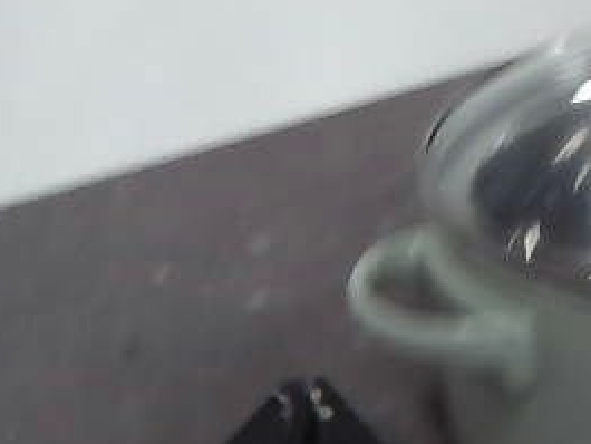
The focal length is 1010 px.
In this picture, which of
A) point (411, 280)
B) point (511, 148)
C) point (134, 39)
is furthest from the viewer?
point (134, 39)

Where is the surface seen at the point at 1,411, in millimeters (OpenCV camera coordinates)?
(-157, 101, 544)

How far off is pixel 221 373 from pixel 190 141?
0.35 m

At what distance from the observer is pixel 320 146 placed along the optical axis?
79.2 centimetres

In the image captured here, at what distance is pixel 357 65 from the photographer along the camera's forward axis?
2.852ft

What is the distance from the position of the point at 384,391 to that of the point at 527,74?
6.50 inches

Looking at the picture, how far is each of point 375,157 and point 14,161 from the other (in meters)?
0.29

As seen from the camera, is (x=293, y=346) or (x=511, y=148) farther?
(x=293, y=346)

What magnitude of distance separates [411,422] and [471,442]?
0.10 m

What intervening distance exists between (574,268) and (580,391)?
0.118 ft

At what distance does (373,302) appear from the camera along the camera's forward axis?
32.1 cm

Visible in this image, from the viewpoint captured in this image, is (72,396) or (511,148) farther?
(72,396)

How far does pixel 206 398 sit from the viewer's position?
0.51 m

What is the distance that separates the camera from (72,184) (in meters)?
0.82

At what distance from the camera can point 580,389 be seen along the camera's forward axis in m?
0.29

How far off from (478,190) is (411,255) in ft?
0.14

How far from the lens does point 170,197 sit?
76.0 centimetres

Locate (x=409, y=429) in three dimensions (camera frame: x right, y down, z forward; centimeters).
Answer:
(5.1, 9.3, 45.6)

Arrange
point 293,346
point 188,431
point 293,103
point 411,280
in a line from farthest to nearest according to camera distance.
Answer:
point 293,103 > point 293,346 > point 188,431 > point 411,280

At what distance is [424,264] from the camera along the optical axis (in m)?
0.34

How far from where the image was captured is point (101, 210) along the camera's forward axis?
30.09 inches

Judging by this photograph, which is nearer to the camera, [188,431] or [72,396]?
[188,431]

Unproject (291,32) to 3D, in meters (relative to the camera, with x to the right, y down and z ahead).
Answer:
(-0.004, -0.158, 0.838)
